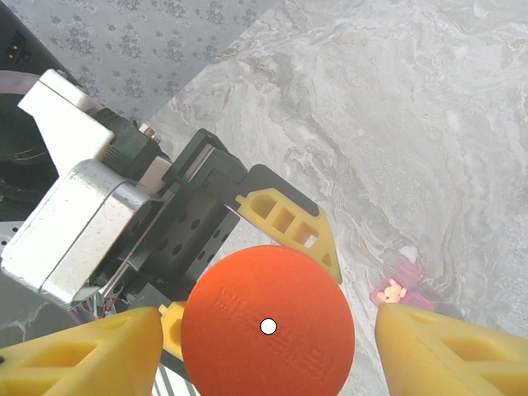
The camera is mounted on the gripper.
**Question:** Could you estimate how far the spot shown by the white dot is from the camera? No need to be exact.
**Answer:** The spot shown by the white dot sits about 9 centimetres away.

